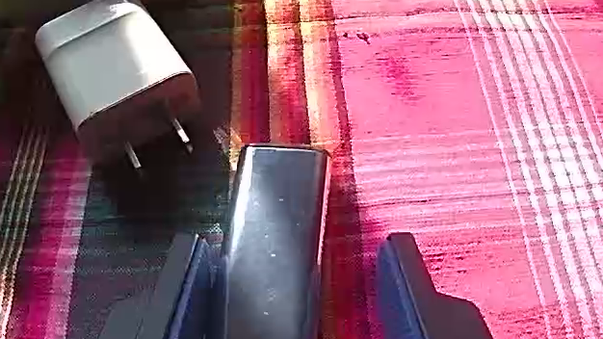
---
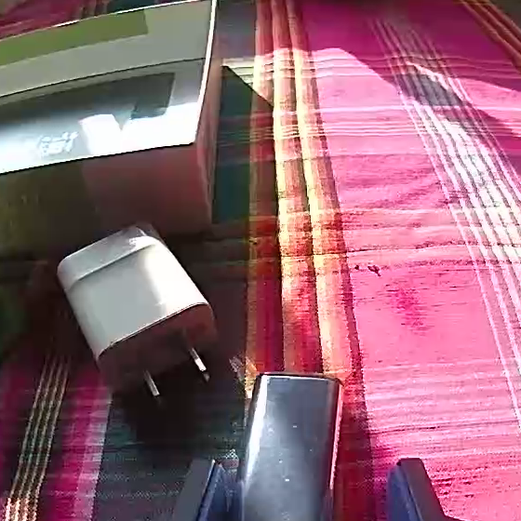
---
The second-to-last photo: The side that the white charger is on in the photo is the left.
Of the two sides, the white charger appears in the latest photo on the left.
